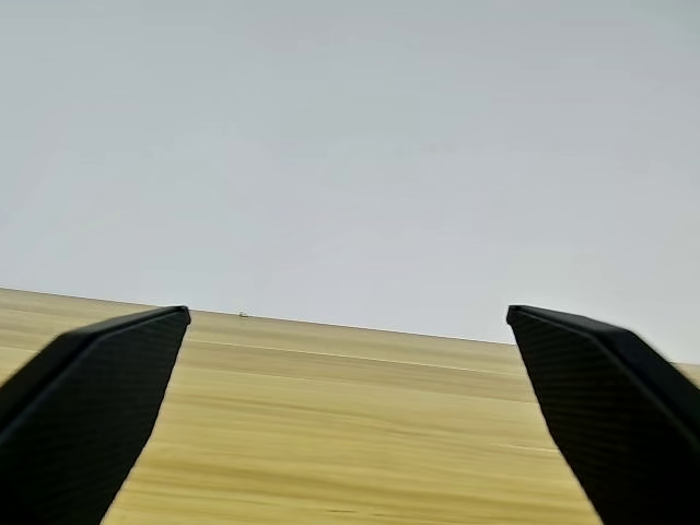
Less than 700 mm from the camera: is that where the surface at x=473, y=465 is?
Yes.
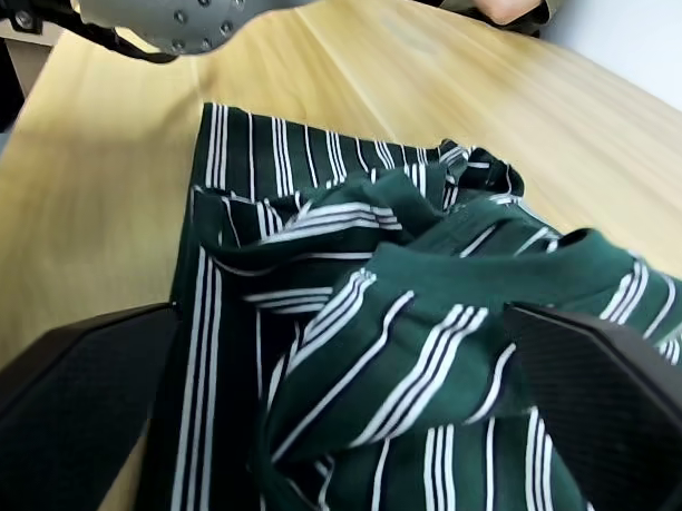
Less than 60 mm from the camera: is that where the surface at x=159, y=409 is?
No.
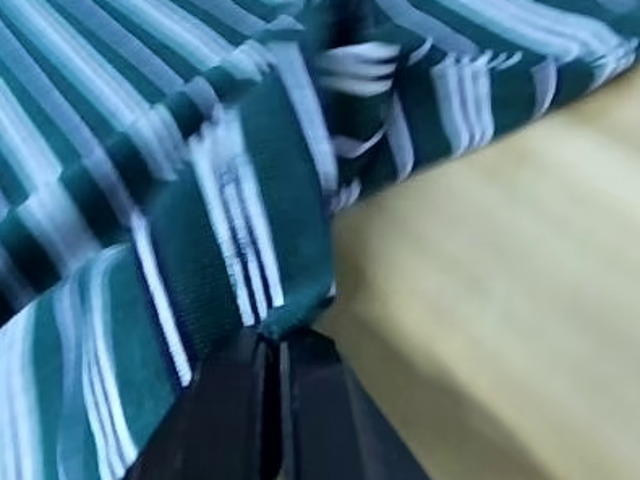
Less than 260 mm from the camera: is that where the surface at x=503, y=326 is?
Yes.
